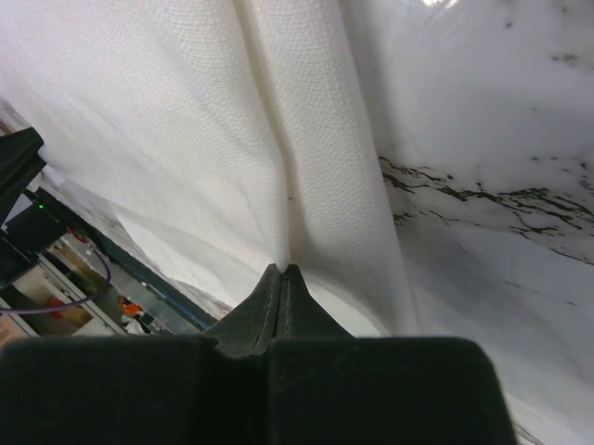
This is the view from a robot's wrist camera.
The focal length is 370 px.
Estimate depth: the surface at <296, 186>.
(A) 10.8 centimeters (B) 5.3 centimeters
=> A
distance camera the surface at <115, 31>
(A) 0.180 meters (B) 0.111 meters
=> B
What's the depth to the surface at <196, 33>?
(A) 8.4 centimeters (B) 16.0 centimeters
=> A
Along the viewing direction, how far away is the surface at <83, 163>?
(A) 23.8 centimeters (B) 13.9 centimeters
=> A
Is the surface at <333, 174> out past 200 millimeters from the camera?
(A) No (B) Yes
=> A
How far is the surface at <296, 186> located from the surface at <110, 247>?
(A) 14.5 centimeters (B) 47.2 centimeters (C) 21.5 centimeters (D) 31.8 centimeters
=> B
